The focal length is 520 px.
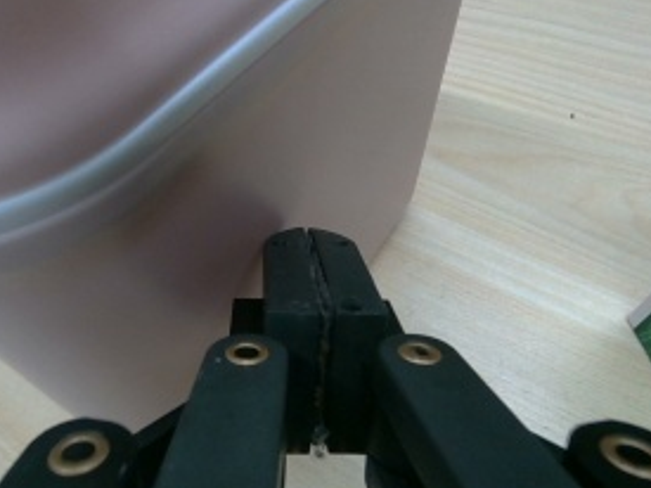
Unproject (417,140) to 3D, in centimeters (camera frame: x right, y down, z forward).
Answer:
(3.2, -3.6, 18.5)

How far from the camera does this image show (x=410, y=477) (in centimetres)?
7.0

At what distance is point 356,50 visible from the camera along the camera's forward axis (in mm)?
95

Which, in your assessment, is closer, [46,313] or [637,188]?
[46,313]

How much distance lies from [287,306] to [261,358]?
0.011m

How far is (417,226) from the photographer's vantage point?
0.211m

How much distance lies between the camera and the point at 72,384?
0.091 meters

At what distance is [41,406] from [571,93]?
0.266m

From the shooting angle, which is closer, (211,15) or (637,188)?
(211,15)

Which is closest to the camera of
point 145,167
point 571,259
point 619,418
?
point 145,167

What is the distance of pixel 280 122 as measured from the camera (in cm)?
8.5

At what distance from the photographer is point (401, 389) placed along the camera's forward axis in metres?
0.066

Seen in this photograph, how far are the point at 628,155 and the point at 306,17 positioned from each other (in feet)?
0.675

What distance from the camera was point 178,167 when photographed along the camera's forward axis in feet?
0.227

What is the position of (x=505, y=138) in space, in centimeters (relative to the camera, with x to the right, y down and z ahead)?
(8.0, -4.7, 24.2)

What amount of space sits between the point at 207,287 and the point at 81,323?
23 mm

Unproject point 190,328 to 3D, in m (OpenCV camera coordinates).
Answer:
(-0.025, 0.015, 0.091)

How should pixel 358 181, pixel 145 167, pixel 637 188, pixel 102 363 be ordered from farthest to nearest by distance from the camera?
pixel 637 188 > pixel 358 181 > pixel 102 363 > pixel 145 167

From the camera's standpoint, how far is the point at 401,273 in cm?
19.7

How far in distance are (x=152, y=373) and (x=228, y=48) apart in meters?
0.061

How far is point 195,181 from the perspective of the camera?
0.242ft

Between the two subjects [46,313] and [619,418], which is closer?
[46,313]
